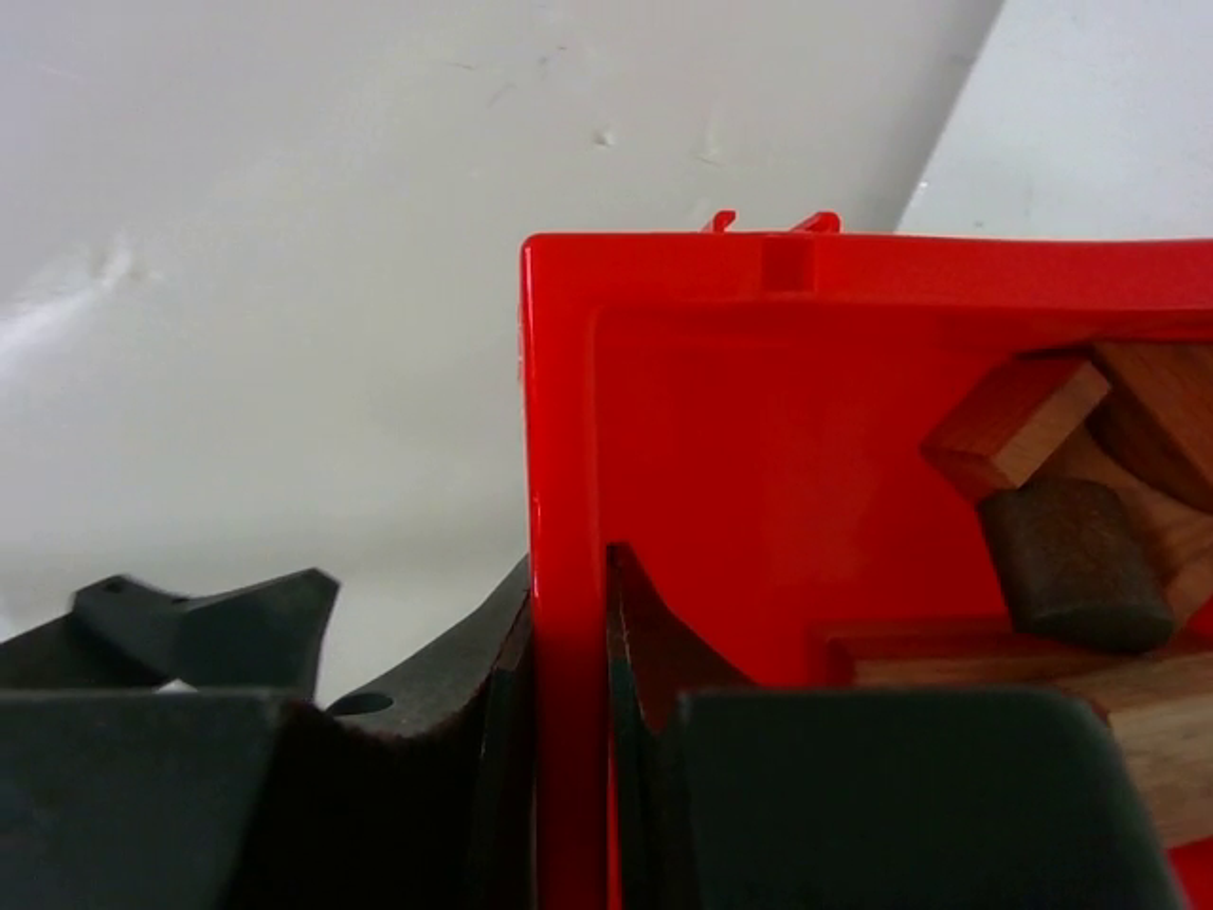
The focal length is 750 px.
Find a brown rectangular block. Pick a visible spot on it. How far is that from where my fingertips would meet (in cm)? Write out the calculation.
Where the fingertips would meet: pixel (583, 557), depth ≈ 14.9 cm
Brown rectangular block: pixel (1020, 412), depth ≈ 17.0 cm
Forward = object depth - fingertip depth = 17.0 - 14.9 = 2.1 cm
Right of the fingertips ≈ 9.9 cm
Down from the fingertips ≈ -3.0 cm
Distance = sqrt(forward^2 + right^2 + down^2) = sqrt(2.1^2 + 9.9^2 + (-3.0)^2) = 10.6 cm
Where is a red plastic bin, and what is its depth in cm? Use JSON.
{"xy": [734, 389], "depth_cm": 16.7}
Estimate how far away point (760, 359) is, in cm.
16.7
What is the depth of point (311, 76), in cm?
40.5
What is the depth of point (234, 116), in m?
0.415
